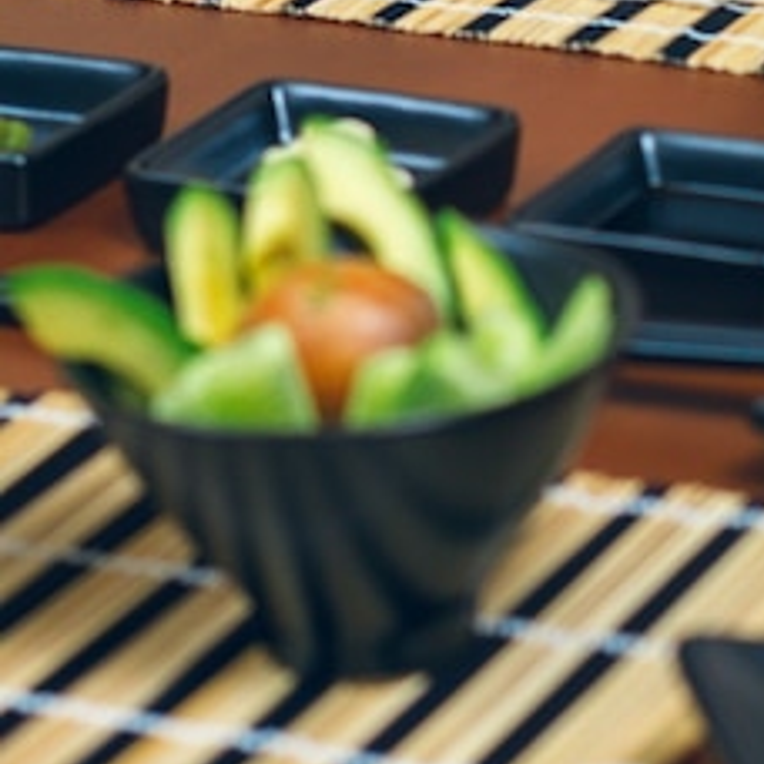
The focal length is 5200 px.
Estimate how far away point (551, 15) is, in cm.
120.3
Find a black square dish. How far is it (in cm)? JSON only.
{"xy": [725, 222], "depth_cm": 104.8}
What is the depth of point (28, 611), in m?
0.911
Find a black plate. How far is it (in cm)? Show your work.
Pixel: (283, 108)
Endpoints: (132, 162), (517, 135)
Apparent size = √((517 − 132)² + (162 − 135)²) = 386 px
True size ≈ 7.9 cm
Distance = focal length × true size / apparent size = 5200 × 7.9 / 386 = 106.4 cm
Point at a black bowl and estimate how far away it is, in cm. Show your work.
Pixel: (373, 504)
Endpoints: (206, 557), (594, 410)
Apparent size = √((594 − 206)² + (557 − 410)²) = 415 px
True size ≈ 6.9 cm
Distance = focal length × true size / apparent size = 5200 × 6.9 / 415 = 86.5 cm
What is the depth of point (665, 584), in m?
0.914
